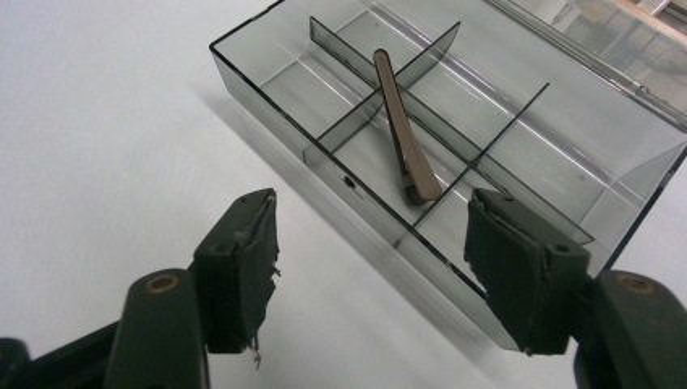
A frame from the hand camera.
### How far does the camera sit from the slim brown clip at (404, 135)?
(A) 8.2 cm (B) 17.3 cm
B

### What is the direct line distance between the point at (556, 73) and the slim brown clip at (404, 135)?
(A) 12.0 cm (B) 7.1 cm
A

### Estimate the true distance between the point at (379, 98) and the point at (566, 154).
(A) 10.9 cm (B) 19.2 cm
A

